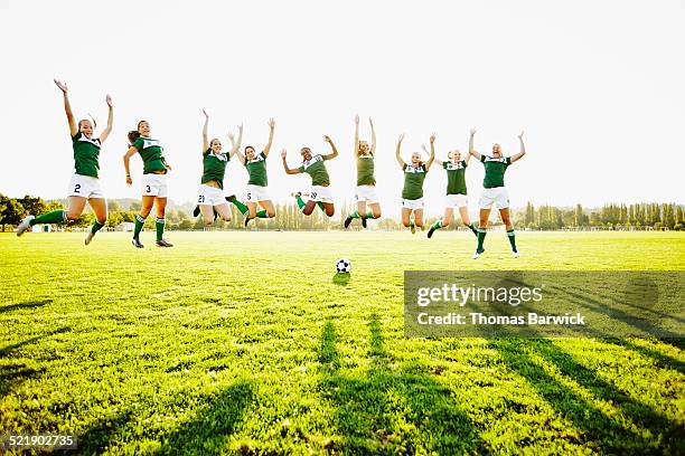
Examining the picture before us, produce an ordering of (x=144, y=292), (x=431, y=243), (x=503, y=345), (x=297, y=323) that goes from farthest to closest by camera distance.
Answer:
(x=431, y=243) > (x=144, y=292) > (x=297, y=323) > (x=503, y=345)

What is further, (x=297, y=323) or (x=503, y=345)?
(x=297, y=323)

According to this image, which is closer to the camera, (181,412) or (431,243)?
(181,412)

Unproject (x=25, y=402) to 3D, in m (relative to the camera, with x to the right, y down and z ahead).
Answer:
(-5.02, 2.77, 5.48)

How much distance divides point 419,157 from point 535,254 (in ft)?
81.0

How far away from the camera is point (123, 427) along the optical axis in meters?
4.96

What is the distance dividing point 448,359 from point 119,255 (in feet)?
86.9

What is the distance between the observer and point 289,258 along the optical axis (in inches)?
999

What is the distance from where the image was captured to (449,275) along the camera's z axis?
17.5 metres

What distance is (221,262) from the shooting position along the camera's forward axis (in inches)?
904

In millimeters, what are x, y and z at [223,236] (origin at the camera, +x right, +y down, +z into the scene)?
(-24084, 1696, 70000)

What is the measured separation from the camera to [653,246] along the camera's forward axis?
37.7 meters

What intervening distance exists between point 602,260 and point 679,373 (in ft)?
68.3

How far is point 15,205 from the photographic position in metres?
15.9

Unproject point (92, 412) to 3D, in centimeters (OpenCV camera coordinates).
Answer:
(-382, 283, 529)

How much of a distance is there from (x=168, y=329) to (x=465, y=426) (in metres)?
7.39

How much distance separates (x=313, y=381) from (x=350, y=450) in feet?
5.97

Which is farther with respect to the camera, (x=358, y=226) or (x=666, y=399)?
(x=358, y=226)

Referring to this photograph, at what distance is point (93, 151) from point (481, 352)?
28.8 feet

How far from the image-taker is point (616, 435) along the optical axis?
479cm

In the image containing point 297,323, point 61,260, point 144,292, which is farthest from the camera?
point 61,260

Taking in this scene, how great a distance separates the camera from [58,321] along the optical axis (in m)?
9.60

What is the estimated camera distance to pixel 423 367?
22.4ft
